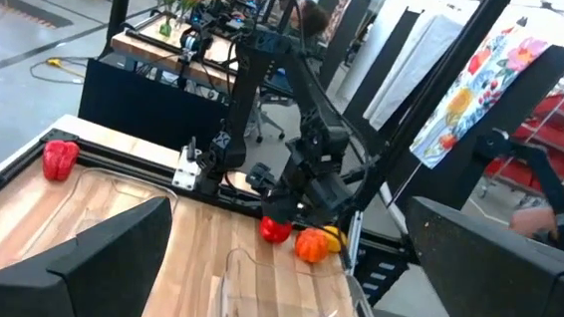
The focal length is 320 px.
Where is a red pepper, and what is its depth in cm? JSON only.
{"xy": [60, 151], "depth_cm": 64.0}
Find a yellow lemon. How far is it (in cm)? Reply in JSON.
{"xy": [331, 247], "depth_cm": 76.5}
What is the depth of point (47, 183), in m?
0.63
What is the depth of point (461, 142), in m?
2.61
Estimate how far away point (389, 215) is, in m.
3.02
